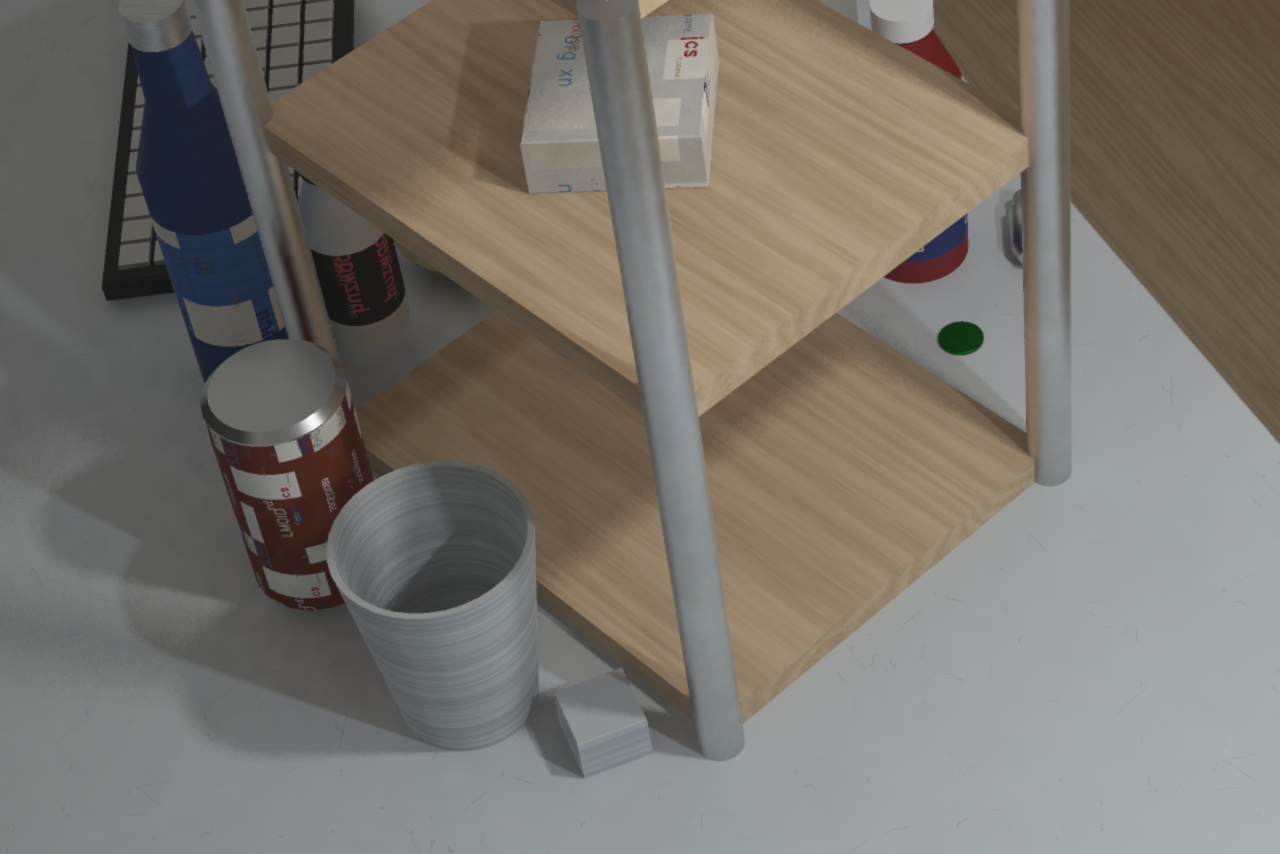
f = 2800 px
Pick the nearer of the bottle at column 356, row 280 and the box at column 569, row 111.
That's the box.
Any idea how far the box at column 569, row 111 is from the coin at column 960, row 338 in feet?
The distance is about 1.0 ft.
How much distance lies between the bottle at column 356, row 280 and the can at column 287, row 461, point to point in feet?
approx 0.6 ft
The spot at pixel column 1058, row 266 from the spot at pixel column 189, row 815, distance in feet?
Around 1.5 ft.
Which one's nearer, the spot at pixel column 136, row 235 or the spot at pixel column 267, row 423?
Looks like the spot at pixel column 267, row 423.
